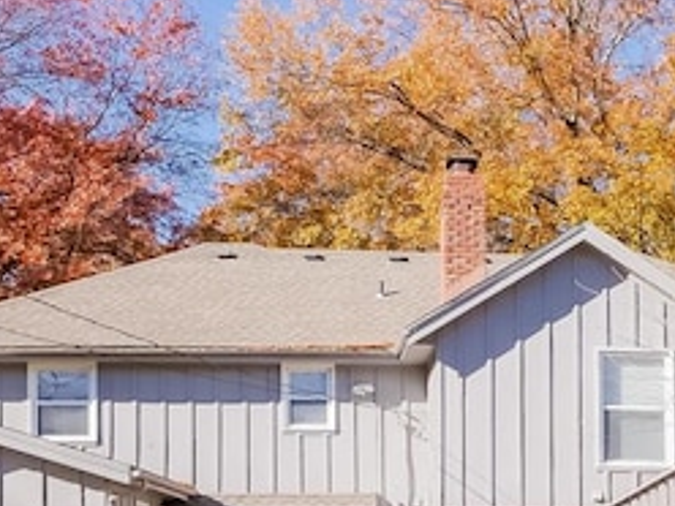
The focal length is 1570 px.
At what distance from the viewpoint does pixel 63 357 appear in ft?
71.4

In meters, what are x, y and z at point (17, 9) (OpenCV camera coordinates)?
(-6.37, -4.86, 31.82)

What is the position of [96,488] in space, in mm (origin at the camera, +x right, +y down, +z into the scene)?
(-2804, 2749, 18479)

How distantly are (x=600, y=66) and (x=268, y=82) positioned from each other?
7.10 meters

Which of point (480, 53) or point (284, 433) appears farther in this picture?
point (480, 53)

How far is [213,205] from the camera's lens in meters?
33.9

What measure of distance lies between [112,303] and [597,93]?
493 inches

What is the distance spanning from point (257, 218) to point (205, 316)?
1086cm

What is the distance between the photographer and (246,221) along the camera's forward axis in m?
33.8

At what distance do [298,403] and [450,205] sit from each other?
3671 millimetres

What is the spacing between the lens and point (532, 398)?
831 inches

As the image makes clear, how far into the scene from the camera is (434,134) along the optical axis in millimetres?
32352

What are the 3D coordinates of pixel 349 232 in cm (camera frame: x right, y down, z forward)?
(26, -42, 3270)

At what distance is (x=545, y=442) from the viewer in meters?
21.0

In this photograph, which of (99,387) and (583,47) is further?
(583,47)

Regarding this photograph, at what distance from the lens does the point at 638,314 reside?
69.9 ft

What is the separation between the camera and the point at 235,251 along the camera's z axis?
26204mm

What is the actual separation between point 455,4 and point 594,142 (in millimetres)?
4746

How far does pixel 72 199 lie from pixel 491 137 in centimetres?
840

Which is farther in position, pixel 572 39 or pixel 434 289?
pixel 572 39

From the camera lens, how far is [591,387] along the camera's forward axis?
21154mm
